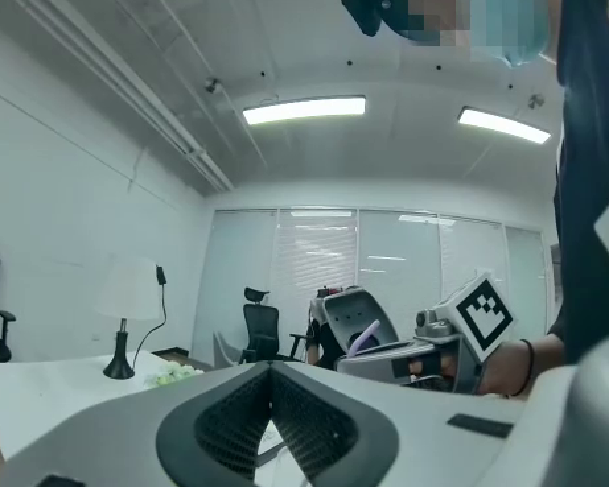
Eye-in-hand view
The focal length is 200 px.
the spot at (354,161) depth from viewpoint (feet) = 9.9
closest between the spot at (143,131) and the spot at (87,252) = spot at (87,252)
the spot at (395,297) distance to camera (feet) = 7.7
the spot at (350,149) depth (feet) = 10.1
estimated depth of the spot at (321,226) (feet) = 9.1
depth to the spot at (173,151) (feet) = 8.0
